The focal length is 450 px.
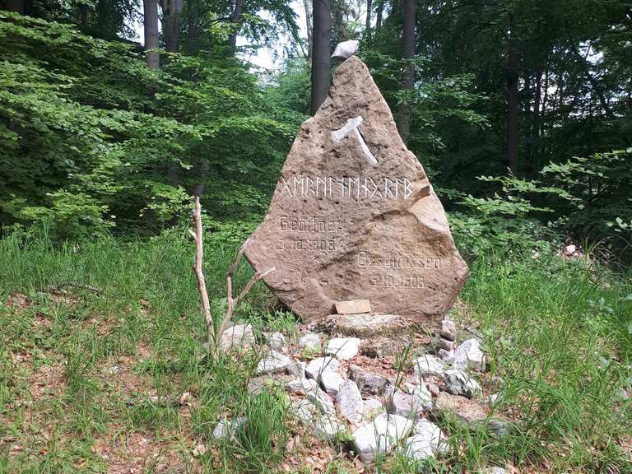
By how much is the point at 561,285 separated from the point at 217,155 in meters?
5.35

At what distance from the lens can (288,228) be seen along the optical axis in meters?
3.77

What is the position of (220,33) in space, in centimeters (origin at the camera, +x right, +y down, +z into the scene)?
(-150, -321, 709)

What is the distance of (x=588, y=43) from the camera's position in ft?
30.8

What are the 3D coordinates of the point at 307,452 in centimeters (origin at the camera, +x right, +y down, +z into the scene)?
(-4, 107, 223)

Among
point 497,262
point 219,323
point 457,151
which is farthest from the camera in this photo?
point 457,151

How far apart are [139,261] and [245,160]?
3.60 meters

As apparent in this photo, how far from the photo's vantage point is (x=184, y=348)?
2.82m

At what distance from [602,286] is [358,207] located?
2538 millimetres

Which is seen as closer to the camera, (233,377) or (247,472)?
(247,472)

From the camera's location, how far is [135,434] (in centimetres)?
234

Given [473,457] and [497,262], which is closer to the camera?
[473,457]

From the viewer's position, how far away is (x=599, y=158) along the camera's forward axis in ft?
16.5

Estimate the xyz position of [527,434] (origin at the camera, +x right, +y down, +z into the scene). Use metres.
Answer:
(1.04, 0.97, 2.21)

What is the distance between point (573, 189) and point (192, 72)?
27.4ft

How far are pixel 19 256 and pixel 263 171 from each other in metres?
4.42

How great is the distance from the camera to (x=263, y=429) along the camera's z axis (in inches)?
84.6

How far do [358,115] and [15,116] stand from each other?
410 centimetres

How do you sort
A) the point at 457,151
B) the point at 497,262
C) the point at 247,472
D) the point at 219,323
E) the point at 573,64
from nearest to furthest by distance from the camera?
the point at 247,472, the point at 219,323, the point at 497,262, the point at 573,64, the point at 457,151

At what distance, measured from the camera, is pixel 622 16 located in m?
7.04

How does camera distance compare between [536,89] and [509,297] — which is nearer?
[509,297]

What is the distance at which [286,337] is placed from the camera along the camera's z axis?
342 centimetres

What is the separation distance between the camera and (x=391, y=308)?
12.1 ft
